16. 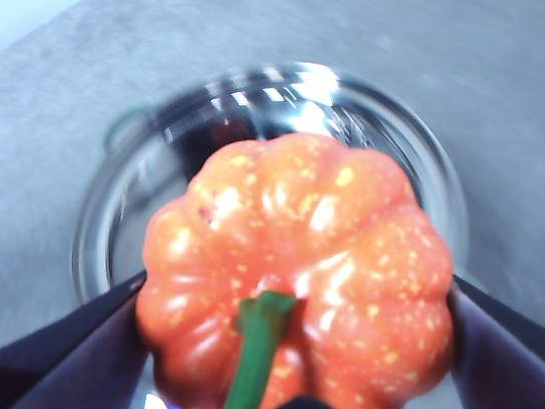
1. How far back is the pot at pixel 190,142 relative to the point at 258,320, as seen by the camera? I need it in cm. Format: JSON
{"value_cm": 25.6}
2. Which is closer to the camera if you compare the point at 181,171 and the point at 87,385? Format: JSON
{"value": "point at 87,385"}
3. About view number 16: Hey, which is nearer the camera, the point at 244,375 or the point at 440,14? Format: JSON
{"value": "point at 244,375"}
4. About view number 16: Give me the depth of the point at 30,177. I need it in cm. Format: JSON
{"value_cm": 51.5}
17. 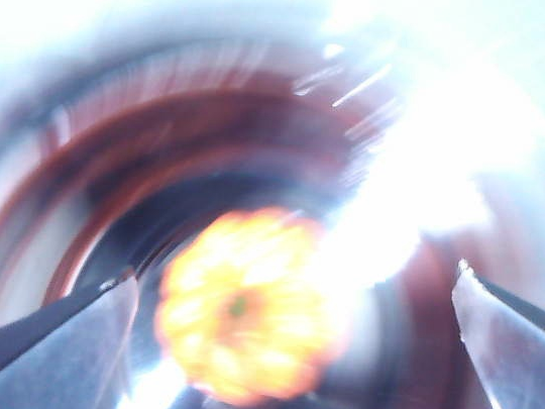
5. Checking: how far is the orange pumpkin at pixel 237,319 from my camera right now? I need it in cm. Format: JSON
{"value_cm": 18.1}
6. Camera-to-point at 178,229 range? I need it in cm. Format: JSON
{"value_cm": 25.4}
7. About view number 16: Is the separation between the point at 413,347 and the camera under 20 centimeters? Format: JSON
{"value": true}
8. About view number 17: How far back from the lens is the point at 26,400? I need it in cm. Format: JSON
{"value_cm": 8.6}
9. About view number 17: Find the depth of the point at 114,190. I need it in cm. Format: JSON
{"value_cm": 25.1}
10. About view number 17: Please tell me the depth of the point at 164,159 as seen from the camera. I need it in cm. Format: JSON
{"value_cm": 26.2}
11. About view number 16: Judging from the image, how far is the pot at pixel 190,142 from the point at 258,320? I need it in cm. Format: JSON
{"value_cm": 27.2}
